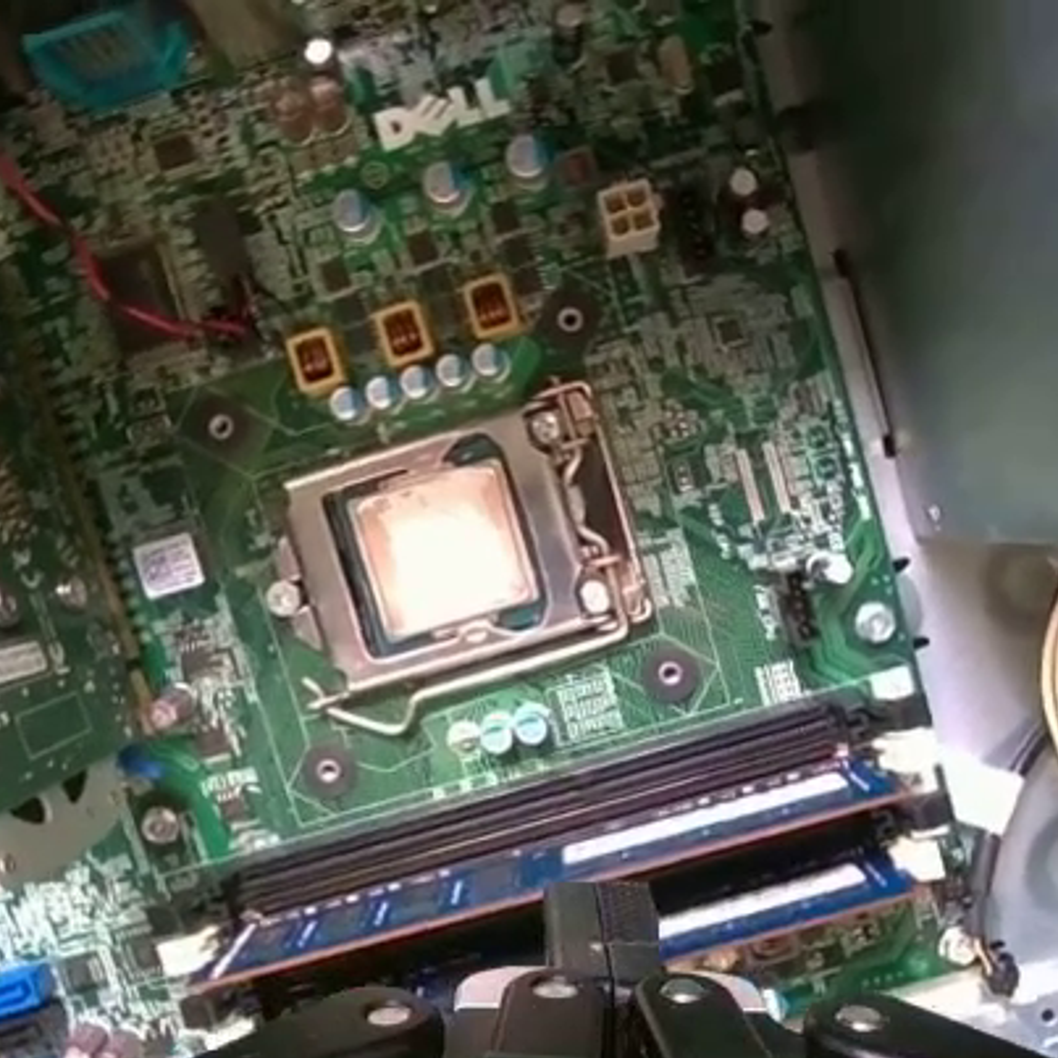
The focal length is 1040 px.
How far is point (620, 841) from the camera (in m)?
0.203
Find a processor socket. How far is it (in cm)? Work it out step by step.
Pixel: (450, 552)
Edge pixels: (293, 611), (619, 503)
Size in the image = sqrt((619 - 293)^2 + (611 - 503)^2) = 343 px
Physical size ≈ 7.1 cm
Depth = focal length * physical size / size in the image = 1040 * 7.1 / 343 = 21.5 cm
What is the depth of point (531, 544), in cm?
21.1
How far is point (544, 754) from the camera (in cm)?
22.0
